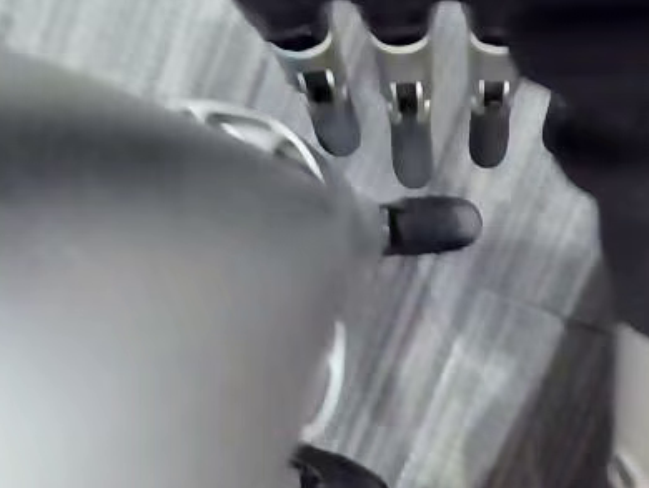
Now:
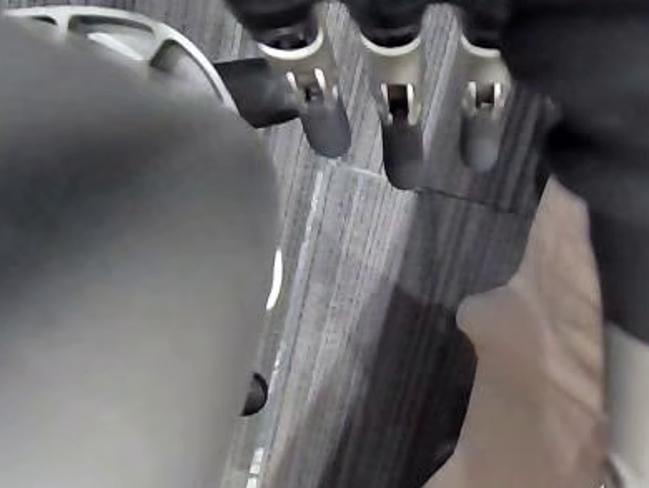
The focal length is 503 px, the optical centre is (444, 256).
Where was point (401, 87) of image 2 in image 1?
on the gripper
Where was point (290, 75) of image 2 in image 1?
on the gripper
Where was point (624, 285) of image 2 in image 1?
on the gripper
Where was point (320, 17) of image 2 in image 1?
on the gripper
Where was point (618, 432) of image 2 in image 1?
on the gripper
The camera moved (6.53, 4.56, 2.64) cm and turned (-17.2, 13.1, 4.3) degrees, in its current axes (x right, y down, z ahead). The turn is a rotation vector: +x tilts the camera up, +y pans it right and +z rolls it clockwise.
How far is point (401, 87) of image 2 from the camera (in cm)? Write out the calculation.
In image 1: it moves with the camera, so can't triangulate
Estimated depth: about 14.9 cm
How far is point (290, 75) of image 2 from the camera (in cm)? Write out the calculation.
In image 1: it moves with the camera, so can't triangulate
Estimated depth: about 13.3 cm
